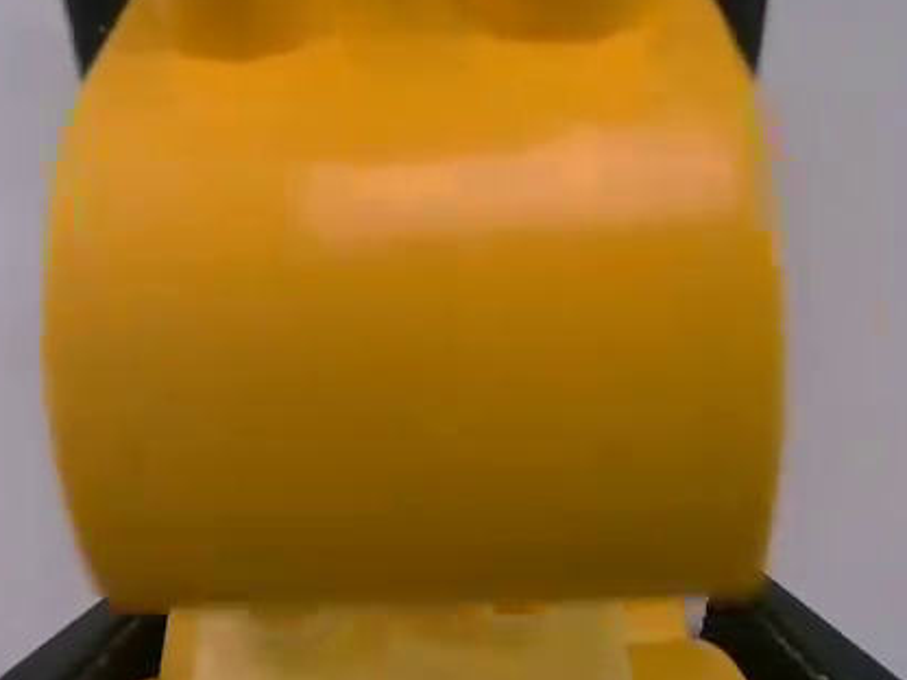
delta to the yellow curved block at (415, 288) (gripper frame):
Left: 0 inches, up: 2 inches, back: 1 inch
